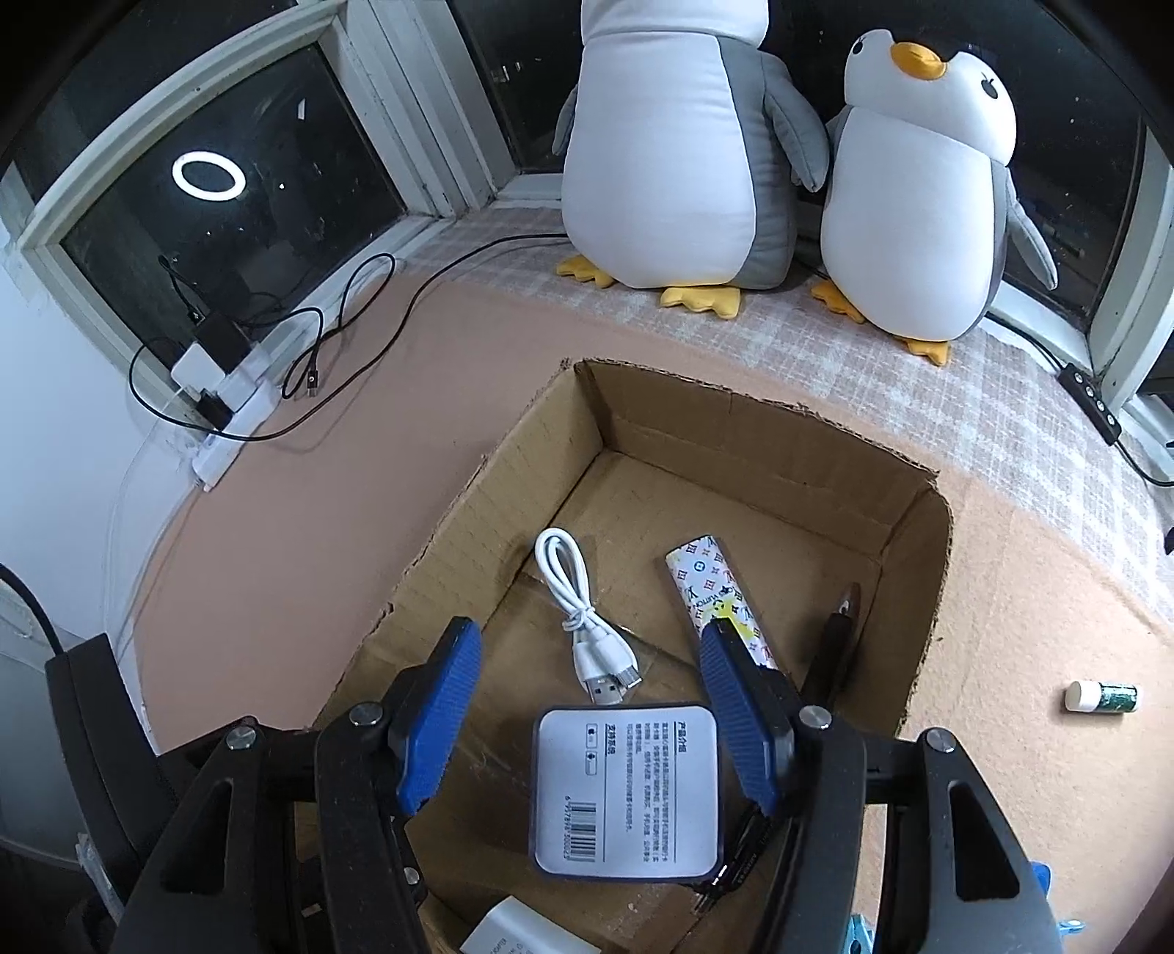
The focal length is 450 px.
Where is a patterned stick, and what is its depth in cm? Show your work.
Position in the image: (707, 594)
Edges: (691, 624), (745, 598)
Apparent size = sqrt((745 - 691)^2 + (624 - 598)^2) = 60 px
Physical size ≈ 2.4 cm
Distance = focal length * physical size / apparent size = 450 * 2.4 / 60 = 18.0 cm
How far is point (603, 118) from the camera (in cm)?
20.8
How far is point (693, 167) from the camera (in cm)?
20.7
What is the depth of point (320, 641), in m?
0.232
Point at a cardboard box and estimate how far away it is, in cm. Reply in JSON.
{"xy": [910, 587], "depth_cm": 13.0}
